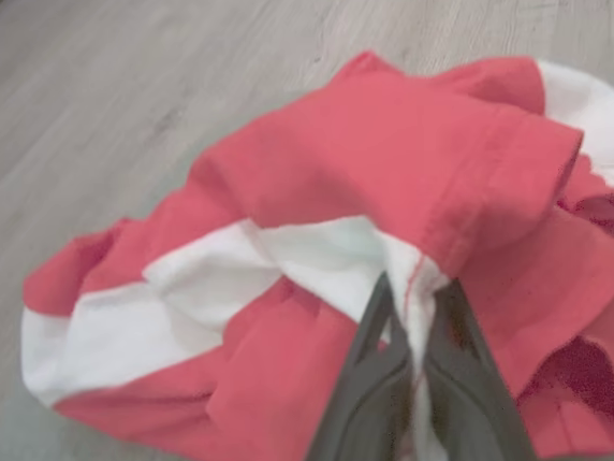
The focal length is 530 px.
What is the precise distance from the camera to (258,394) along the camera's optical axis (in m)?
0.14

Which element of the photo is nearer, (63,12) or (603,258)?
(603,258)

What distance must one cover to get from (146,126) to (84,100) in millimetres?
206

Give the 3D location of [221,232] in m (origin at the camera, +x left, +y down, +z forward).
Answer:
(0.026, 0.001, 0.172)

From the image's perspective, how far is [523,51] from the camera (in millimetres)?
831

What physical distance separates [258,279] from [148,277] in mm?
38

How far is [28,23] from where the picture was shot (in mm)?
1475

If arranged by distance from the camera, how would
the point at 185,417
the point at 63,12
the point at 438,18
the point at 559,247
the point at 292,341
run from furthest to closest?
the point at 63,12
the point at 438,18
the point at 185,417
the point at 292,341
the point at 559,247

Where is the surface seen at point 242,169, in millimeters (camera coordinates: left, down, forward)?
(18, -18, 160)

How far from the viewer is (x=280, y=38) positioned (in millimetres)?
1076

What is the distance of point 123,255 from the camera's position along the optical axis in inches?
7.84

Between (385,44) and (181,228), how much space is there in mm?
859

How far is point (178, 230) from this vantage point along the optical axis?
0.601 ft

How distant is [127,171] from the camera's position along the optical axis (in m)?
0.96

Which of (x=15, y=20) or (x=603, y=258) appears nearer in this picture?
(x=603, y=258)

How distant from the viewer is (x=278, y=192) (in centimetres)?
14.6

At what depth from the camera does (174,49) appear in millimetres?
1167

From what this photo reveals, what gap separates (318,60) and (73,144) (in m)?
0.47

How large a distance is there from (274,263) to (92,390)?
0.08 m

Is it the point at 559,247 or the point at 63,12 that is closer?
the point at 559,247

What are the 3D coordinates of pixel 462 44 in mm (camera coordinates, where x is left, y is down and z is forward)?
(-269, -328, 890)

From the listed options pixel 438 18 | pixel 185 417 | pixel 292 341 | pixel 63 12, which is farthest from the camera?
pixel 63 12
